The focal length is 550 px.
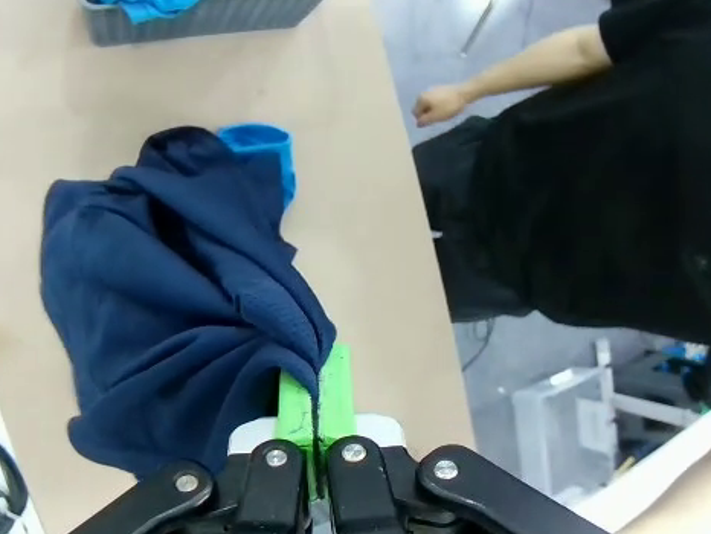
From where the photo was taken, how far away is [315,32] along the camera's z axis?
70.3cm

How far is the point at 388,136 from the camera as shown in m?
0.740

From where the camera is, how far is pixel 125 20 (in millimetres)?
532

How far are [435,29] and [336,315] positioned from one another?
1.446 meters

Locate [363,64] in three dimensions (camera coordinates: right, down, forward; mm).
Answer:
(13, -276, 728)

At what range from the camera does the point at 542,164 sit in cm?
69.0

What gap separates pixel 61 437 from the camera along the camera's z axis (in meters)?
0.563

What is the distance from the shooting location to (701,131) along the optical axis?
1.566 feet

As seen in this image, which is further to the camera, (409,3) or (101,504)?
(409,3)

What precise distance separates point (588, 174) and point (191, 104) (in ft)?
1.591

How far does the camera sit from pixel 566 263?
68.2cm

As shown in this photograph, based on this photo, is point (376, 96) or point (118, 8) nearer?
point (118, 8)

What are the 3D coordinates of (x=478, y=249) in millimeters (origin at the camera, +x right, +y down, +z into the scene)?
(184, -26, 819)

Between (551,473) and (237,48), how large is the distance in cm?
189.5

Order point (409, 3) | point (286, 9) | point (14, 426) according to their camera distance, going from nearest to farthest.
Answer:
point (14, 426)
point (286, 9)
point (409, 3)

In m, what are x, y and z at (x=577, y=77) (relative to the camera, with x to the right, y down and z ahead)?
(0.299, -0.253, 0.676)

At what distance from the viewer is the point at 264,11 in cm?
60.6

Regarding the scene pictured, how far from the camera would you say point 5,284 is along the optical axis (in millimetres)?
546

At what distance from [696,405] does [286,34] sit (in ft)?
6.045

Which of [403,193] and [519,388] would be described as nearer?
[403,193]

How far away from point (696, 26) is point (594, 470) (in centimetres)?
192.1

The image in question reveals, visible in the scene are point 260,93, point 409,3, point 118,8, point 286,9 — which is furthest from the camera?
point 409,3

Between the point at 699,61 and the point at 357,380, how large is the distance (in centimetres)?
55.7
